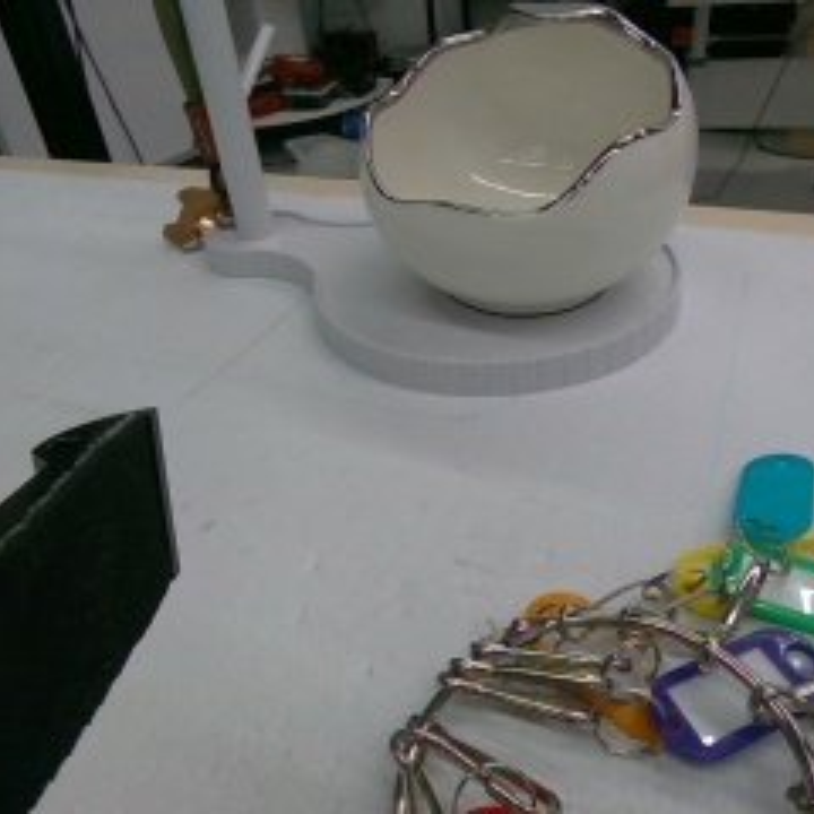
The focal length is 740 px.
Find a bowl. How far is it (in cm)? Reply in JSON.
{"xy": [527, 147], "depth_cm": 33.9}
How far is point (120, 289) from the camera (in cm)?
39.2
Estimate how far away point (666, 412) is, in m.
0.27
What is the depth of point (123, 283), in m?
0.40
